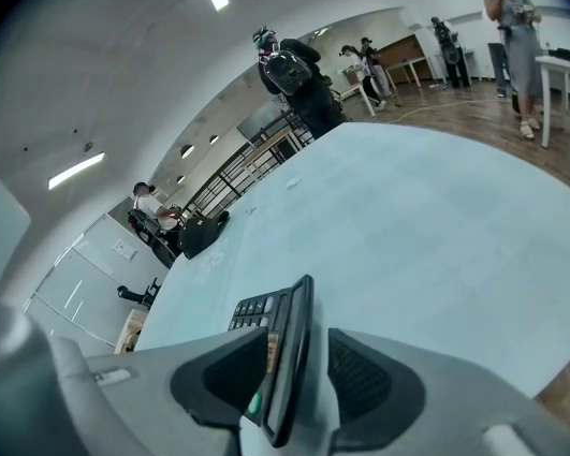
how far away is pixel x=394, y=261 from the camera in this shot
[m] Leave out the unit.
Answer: 0.121
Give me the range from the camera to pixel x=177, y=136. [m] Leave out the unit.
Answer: 2.978
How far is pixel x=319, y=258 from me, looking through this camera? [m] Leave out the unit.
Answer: 0.185
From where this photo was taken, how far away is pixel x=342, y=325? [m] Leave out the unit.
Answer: 0.113
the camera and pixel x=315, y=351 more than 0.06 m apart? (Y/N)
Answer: Y.
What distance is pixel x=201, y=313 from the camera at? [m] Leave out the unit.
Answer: 0.291
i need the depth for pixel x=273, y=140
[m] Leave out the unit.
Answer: 2.398
